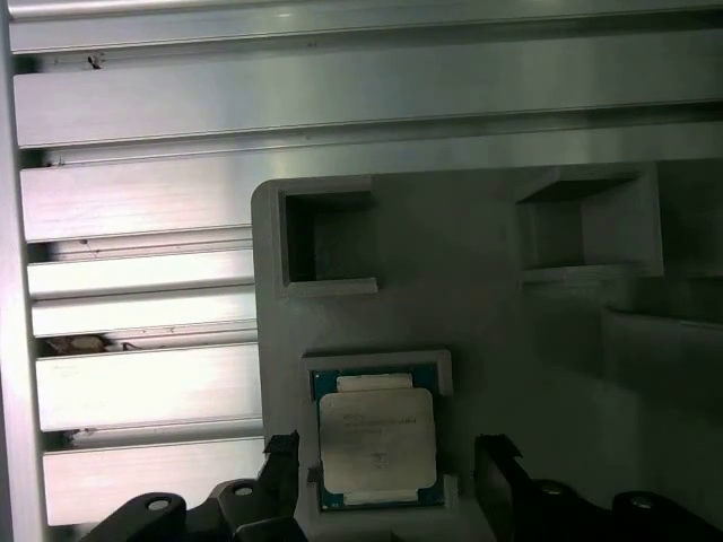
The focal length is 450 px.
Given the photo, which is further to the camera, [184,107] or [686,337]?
[184,107]

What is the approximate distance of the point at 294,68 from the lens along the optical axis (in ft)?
0.61

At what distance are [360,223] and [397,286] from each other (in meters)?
0.03

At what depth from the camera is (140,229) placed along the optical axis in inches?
7.34

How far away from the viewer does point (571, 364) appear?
182 mm

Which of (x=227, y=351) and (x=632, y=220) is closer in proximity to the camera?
(x=632, y=220)

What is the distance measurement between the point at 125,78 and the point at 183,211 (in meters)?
0.06

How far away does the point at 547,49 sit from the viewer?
0.19 metres

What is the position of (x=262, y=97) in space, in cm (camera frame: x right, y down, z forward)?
(-4.1, -7.5, 18.7)

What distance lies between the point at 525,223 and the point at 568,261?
0.077 ft

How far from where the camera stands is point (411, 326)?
181mm

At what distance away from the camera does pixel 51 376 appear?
18.6 cm

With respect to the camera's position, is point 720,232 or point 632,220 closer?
point 632,220

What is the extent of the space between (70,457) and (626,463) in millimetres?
232

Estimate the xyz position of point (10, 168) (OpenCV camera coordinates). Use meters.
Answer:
(-0.148, -0.045, 0.186)

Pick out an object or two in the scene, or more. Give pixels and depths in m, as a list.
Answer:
- cpu (376, 442): 0.167 m

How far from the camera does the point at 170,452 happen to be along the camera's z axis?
0.19 meters

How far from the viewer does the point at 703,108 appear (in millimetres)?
191
